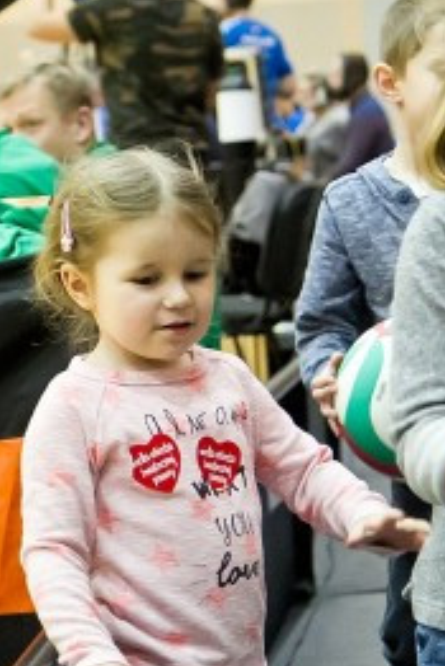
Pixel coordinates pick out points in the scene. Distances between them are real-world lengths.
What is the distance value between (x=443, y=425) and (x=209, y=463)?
675mm

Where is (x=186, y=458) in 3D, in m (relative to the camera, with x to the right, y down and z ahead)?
(-0.05, 0.17, 2.74)

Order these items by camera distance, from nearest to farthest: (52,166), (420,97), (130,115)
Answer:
(420,97)
(52,166)
(130,115)

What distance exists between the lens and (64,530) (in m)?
2.65

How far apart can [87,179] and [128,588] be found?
1.91 ft

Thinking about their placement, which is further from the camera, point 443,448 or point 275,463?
point 275,463

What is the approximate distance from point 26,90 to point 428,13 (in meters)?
2.42

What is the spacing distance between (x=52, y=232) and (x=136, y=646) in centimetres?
65

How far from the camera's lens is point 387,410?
2.30m

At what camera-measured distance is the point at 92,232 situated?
281 cm

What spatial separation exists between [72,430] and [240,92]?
6764mm

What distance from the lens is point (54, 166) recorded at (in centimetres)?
457

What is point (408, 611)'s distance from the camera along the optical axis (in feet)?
12.4

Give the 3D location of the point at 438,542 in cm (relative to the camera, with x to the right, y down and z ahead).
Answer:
(26, 25, 239)

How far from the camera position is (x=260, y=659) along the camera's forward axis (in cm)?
279

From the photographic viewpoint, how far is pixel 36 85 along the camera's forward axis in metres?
5.75

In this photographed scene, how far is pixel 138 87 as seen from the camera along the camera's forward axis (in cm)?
736

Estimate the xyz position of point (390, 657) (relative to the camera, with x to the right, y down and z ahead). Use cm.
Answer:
(32, 63, 387)

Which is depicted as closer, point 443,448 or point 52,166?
point 443,448

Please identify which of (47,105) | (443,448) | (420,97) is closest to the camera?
(443,448)

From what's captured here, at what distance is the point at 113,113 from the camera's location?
736 centimetres

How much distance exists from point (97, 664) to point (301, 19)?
14120 mm
